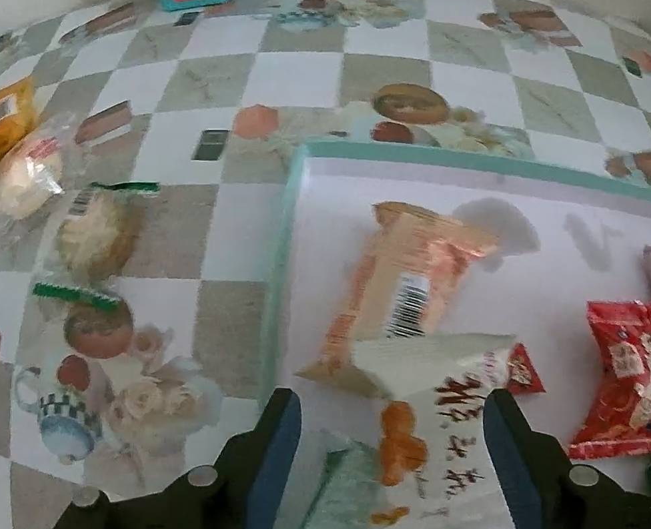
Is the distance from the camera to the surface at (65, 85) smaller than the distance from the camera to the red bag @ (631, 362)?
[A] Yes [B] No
B
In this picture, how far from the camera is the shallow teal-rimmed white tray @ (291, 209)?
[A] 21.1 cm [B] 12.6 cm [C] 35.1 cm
A
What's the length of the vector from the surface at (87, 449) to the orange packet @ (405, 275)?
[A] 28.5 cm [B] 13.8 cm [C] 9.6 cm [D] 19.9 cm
D
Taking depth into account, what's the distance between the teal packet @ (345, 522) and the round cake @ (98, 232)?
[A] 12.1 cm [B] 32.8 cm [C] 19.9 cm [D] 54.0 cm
C
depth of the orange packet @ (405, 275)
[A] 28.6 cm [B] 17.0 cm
B
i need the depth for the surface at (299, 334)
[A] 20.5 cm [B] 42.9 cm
A
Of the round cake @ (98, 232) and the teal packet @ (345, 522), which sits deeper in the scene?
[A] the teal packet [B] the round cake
B
